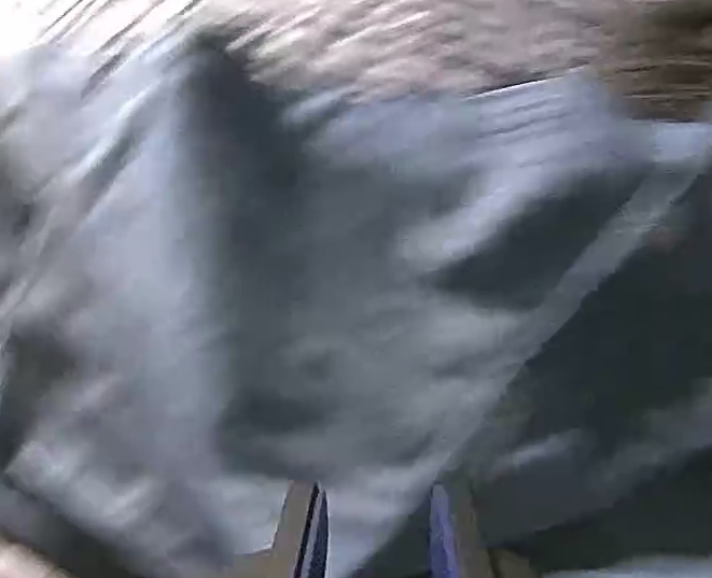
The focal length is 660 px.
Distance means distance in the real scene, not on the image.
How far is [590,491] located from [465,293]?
9.1 cm

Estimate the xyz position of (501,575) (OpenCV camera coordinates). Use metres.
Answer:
(0.021, 0.042, 0.089)

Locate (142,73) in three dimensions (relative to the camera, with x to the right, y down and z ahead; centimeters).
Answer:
(-11.6, -11.9, 33.7)

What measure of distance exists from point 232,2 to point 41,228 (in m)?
0.19

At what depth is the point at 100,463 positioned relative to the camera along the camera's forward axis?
21.6 cm

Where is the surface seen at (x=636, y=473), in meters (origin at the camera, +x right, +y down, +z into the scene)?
(0.101, 0.065, 0.217)

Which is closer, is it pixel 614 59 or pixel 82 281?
pixel 82 281

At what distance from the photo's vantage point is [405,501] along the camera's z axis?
21.0 cm

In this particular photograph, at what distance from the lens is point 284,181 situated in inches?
11.60

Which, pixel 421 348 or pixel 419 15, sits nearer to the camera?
pixel 421 348

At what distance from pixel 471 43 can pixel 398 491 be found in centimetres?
26.6

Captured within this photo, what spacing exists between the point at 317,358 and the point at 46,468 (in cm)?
10.9

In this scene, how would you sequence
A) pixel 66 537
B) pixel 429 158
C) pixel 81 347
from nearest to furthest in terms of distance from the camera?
pixel 66 537 < pixel 81 347 < pixel 429 158

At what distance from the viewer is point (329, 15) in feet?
1.23

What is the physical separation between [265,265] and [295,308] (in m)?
0.02

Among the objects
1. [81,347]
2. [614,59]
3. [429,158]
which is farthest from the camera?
[614,59]

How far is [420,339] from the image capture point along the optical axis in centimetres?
25.0

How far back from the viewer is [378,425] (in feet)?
0.76

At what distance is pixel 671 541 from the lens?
20.8cm

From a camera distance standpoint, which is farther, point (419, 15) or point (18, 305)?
point (419, 15)

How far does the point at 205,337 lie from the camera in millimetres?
249

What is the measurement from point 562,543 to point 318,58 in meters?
0.27

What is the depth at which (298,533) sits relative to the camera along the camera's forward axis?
3.97 inches
